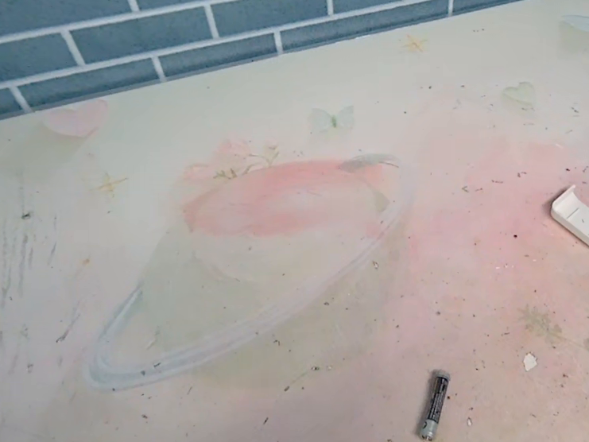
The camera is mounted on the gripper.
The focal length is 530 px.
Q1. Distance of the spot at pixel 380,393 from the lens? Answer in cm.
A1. approx. 35.6 centimeters

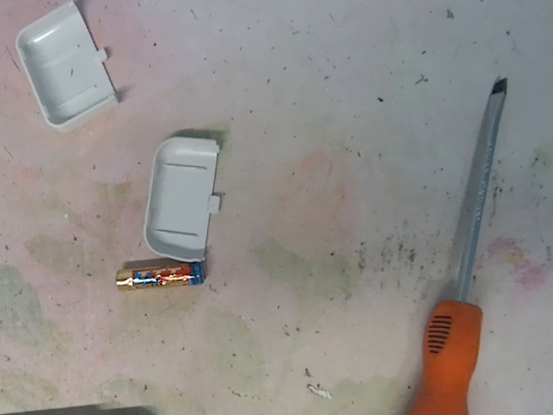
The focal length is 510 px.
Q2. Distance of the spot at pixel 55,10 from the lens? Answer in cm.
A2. approx. 26.5 centimeters

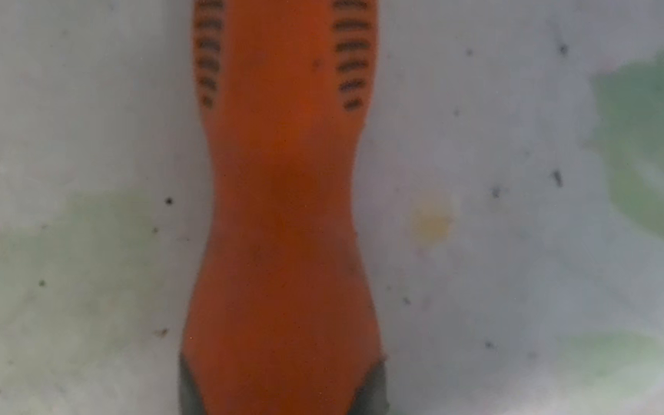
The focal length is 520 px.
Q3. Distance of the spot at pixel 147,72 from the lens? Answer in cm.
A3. approx. 7.5 centimeters

